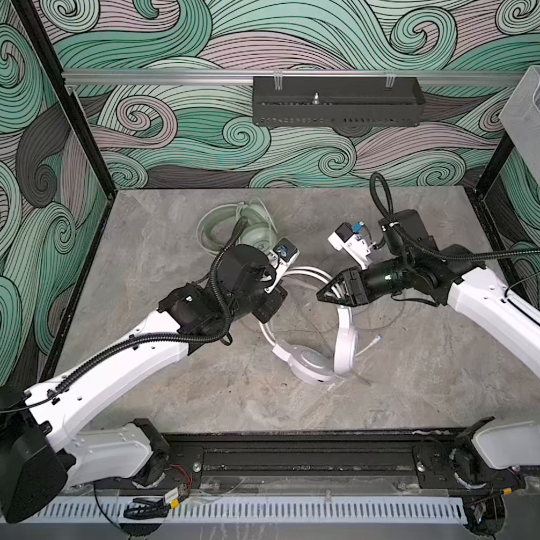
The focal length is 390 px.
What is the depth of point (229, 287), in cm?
56.4
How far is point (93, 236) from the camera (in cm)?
118.2
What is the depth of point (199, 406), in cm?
82.7
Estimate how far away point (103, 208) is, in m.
1.259
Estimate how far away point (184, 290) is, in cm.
55.5
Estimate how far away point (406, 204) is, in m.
1.223
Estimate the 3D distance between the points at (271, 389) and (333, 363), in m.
0.226
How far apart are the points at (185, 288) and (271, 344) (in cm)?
26.6
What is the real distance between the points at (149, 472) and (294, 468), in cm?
28.0
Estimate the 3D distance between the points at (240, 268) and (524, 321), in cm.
37.1
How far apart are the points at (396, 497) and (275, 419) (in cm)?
26.2
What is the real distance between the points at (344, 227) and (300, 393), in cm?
39.1
